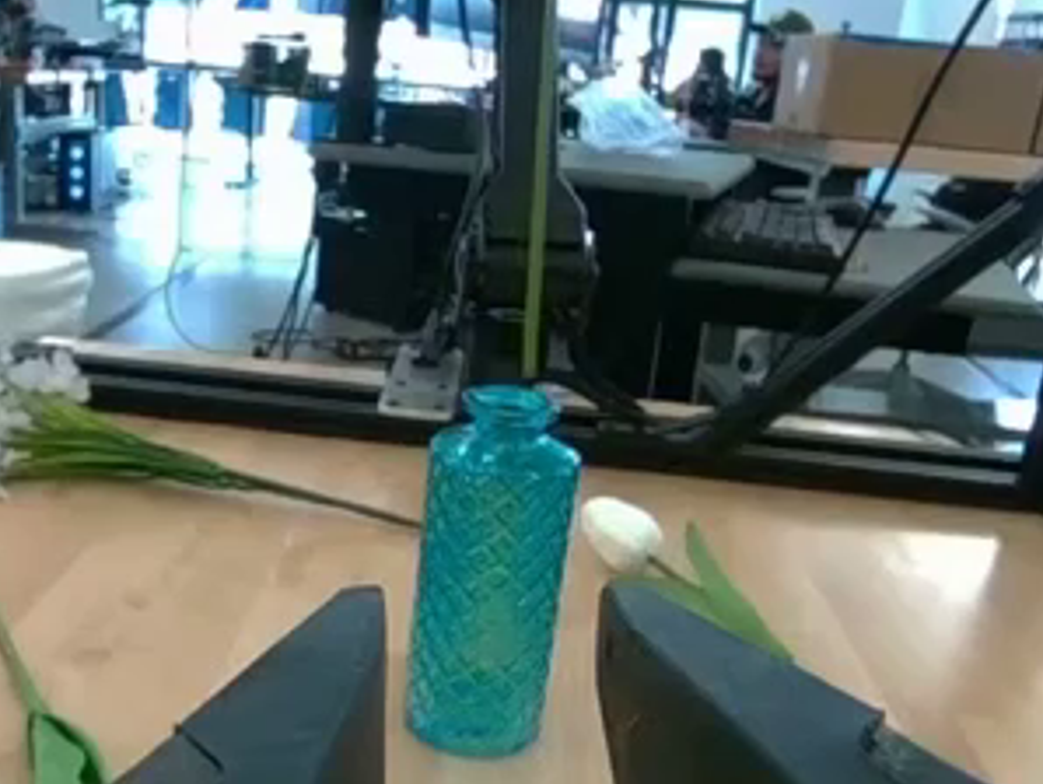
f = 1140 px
Question: Before I go further, how long is the blue vase at pixel (505, 470)?
Answer: 5.4 in.

Question: How much distance lies between the blue vase at pixel (505, 470) and the white bud at pixel (624, 533), point to point?
Answer: 8.5 in.

Question: Would you mind estimating how wide the blue vase at pixel (505, 470) is?
Answer: 1.9 in.

Question: Compare the depth of the white bud at pixel (624, 533) and the blue vase at pixel (505, 470); which is closer to the camera?
Answer: The blue vase.

